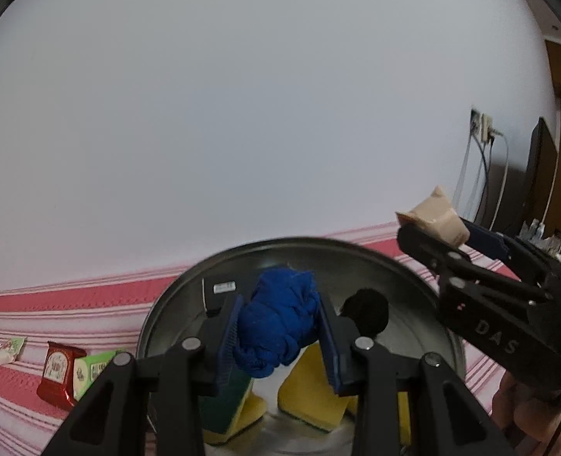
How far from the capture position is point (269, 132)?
0.994 feet

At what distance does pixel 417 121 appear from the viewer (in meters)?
0.380

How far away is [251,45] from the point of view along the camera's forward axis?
235mm

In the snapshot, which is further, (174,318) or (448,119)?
(448,119)

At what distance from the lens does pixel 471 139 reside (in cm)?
44.1

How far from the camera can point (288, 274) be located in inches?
4.65

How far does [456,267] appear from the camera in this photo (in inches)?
3.90

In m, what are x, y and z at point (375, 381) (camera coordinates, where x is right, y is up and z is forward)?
(0.029, -0.046, 0.056)

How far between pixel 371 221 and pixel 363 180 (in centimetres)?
9.5

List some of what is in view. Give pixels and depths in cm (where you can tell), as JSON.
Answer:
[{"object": "red-striped cloth", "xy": [71, 303]}, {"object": "bundled blue cloth", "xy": [278, 323], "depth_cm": 9.6}, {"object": "small white sachet", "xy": [8, 349]}, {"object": "label", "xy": [225, 287]}, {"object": "round metal tub", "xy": [366, 254], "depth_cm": 27.7}, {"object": "red sachet", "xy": [57, 373]}]

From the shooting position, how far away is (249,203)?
0.344 metres

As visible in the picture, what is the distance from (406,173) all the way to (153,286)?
0.500 meters

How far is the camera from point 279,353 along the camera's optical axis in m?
0.093

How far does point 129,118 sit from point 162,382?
0.977ft

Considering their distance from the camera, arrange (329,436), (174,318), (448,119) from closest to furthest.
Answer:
(329,436), (174,318), (448,119)

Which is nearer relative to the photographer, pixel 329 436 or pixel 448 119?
pixel 329 436

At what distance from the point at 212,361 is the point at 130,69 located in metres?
0.318

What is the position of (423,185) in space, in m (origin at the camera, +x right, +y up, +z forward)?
(0.322, 0.098, 0.459)
